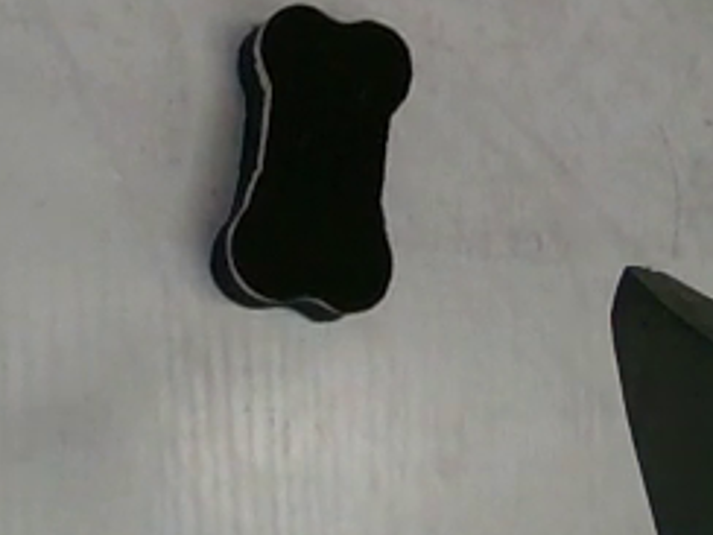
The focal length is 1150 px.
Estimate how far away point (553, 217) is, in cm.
30.7
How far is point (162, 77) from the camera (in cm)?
27.5
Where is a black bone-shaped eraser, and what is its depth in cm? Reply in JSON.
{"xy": [302, 247], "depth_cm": 26.0}
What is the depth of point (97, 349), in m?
0.26
